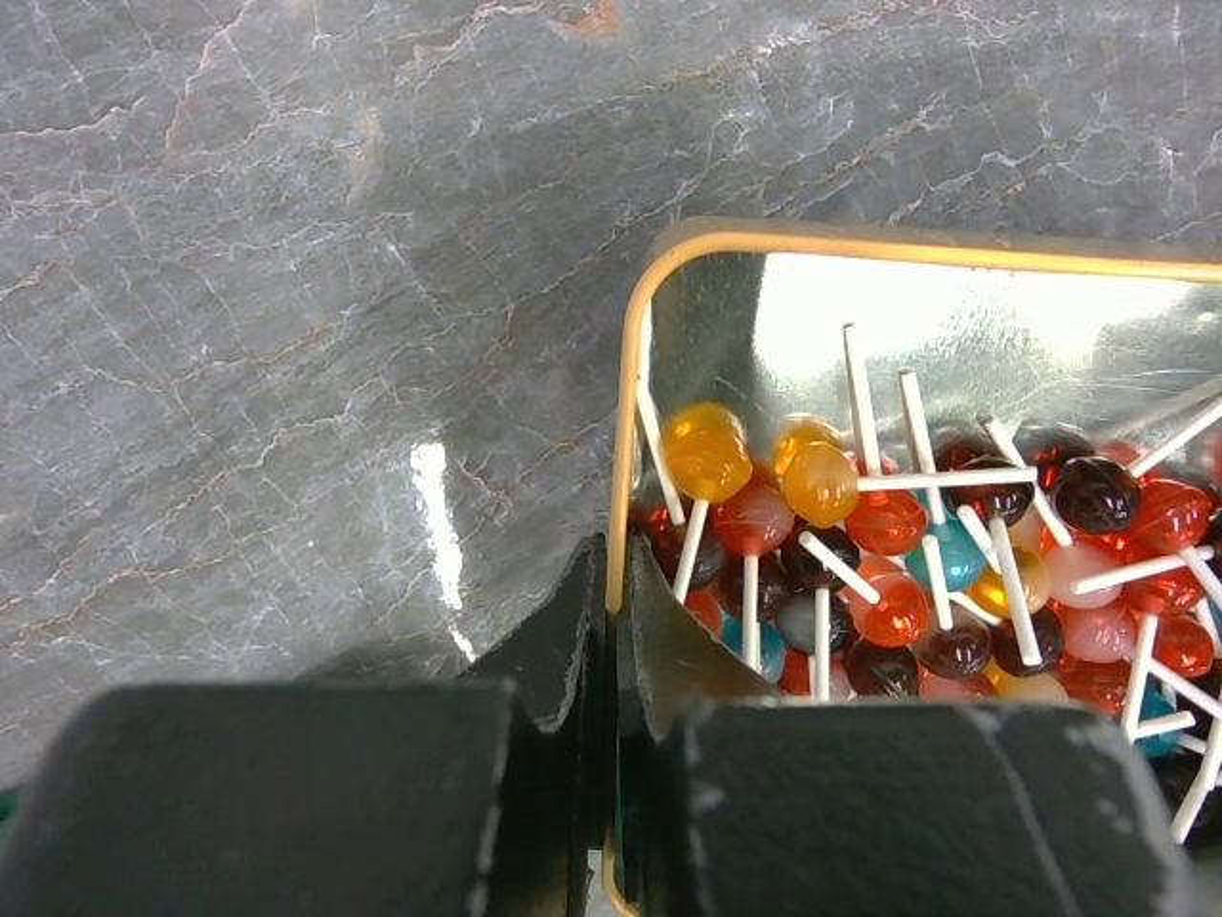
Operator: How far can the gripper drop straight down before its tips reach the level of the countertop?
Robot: 3.2 in
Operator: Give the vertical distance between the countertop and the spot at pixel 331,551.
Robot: 0.0 in
